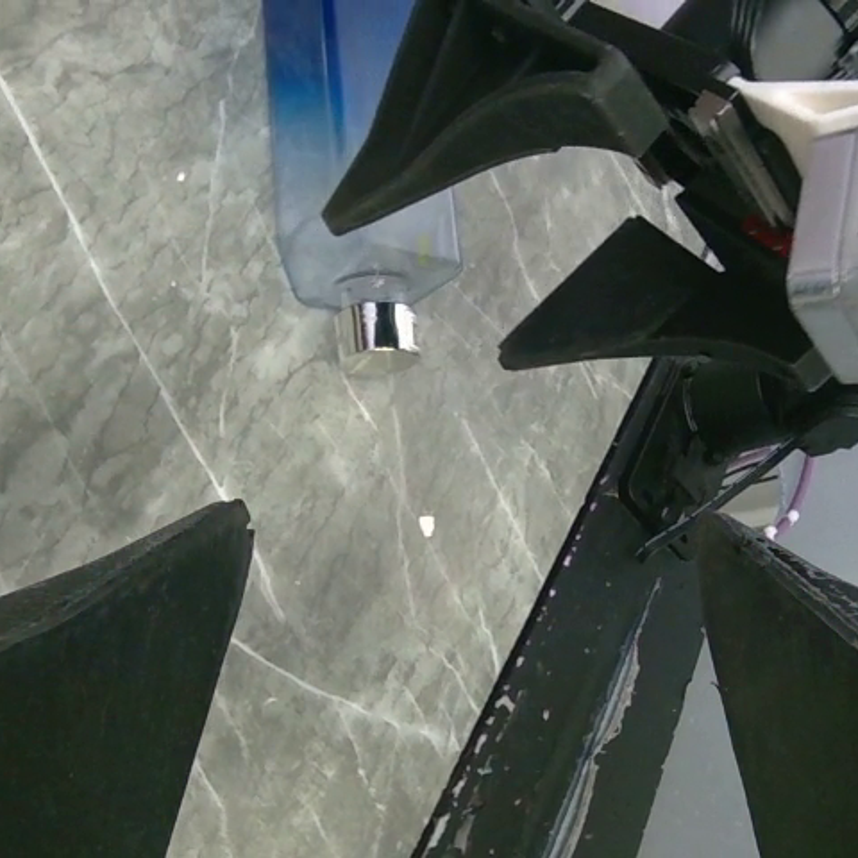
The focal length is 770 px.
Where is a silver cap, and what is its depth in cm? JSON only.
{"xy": [374, 322], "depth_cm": 31.3}
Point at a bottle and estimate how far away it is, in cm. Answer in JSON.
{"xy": [363, 276], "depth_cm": 31.4}
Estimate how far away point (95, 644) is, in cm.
9.3
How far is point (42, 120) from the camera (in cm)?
28.7
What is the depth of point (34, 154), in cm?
28.2
